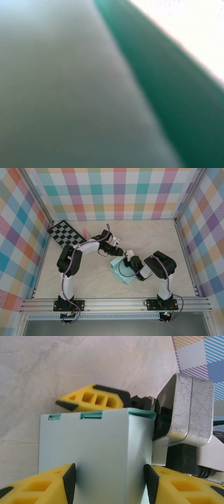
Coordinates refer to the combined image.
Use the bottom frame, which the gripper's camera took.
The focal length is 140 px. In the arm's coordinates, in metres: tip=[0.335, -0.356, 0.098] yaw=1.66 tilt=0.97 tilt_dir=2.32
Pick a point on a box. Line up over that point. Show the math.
Box: pixel (98, 451)
Where the gripper would land: (111, 472)
Error right in the image ≈ -0.015 m
Error up in the image ≈ 0.015 m
Image right, in the arm's axes = (cos(yaw), sin(yaw)) = (cos(1.66), sin(1.66)) = (-0.089, 0.996)
Image up, in the arm's axes = (-sin(yaw), cos(yaw)) = (-0.996, -0.089)
Move = error right × image right + error up × image up = -0.015 × (-0.089, 0.996) + 0.015 × (-0.996, -0.089) = (-0.014, -0.016) m
Goal = tip + move = (0.335, -0.356) + (-0.014, -0.016) = (0.321, -0.372) m
Length of the move = √((-0.014)² + (-0.016)²) = 0.021 m
Lined up to begin with (within 0.02 m)? 0.021 ≥ 0.02, so no
